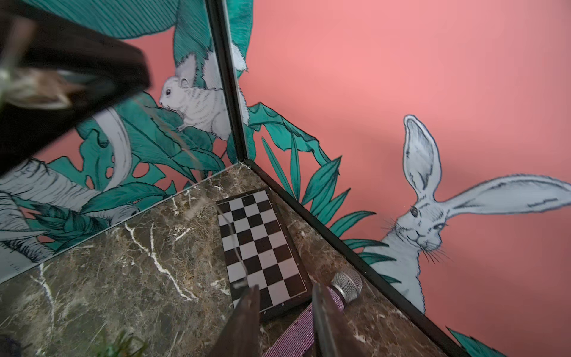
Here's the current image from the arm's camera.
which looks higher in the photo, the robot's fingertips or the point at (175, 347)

The robot's fingertips are higher in the photo.

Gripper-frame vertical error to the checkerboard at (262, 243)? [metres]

It's 0.209 metres down in the gripper's frame.

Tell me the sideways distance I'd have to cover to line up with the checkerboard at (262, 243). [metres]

Best guess: 0.046 metres to the left.

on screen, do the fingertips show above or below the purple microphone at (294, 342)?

In the picture, the fingertips are above the purple microphone at (294, 342).

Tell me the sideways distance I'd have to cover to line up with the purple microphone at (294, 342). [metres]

Best guess: 0.016 metres to the right.

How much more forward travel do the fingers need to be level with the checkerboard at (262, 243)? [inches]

Looks like 10.4 inches.

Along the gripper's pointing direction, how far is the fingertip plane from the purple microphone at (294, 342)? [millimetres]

Something like 111 millimetres.

